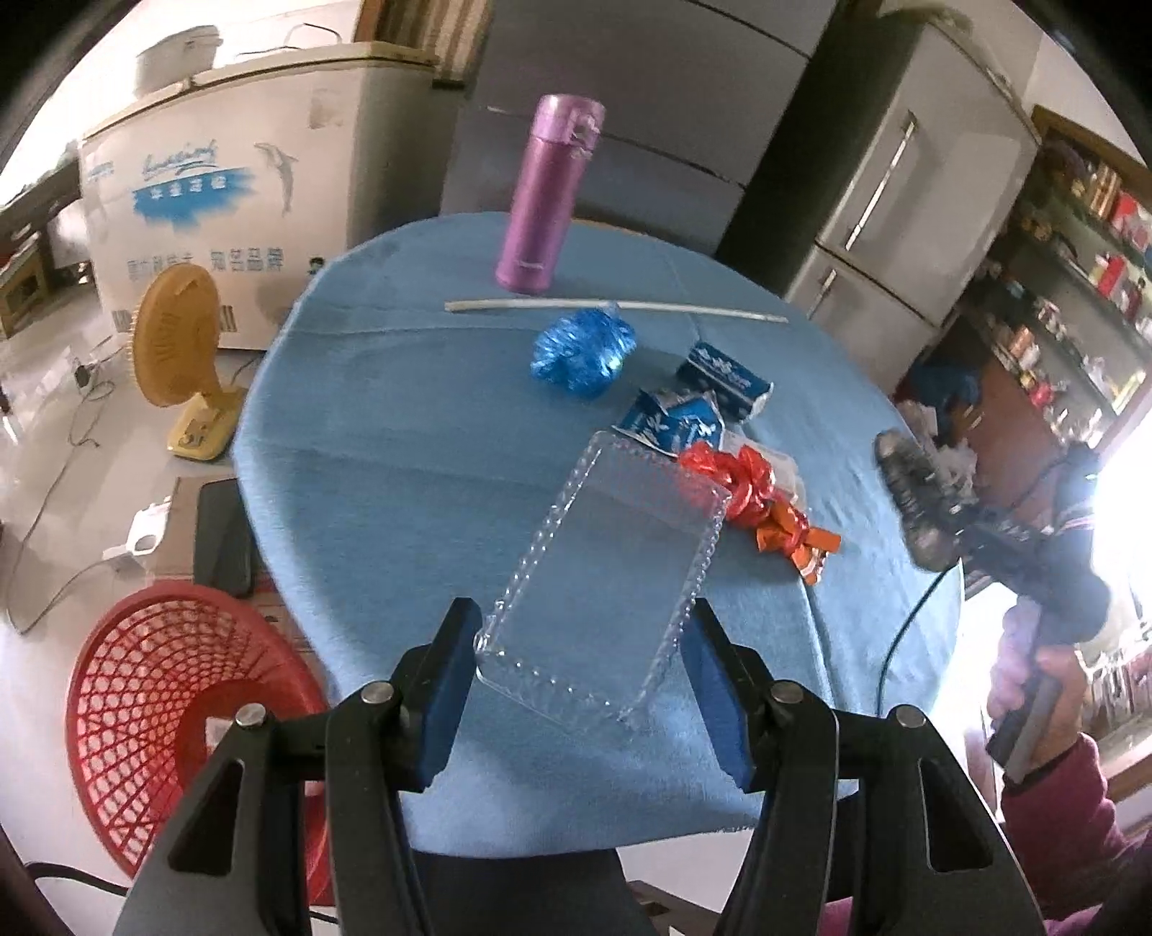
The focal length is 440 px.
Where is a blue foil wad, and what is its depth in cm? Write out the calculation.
Location: (583, 352)
Opposite edges: (549, 326), (622, 368)
Size in pixels = √((622 - 549)² + (368 - 326)²) = 84 px
Actual size ≈ 6.5 cm
Depth = focal length × actual size / size in pixels = 440 × 6.5 / 84 = 34.0 cm
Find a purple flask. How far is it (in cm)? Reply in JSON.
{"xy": [547, 195], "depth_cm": 36.3}
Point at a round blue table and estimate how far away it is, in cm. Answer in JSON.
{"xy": [402, 461], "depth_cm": 27.1}
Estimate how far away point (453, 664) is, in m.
0.086
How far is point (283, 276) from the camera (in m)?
0.838
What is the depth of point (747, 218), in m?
1.187
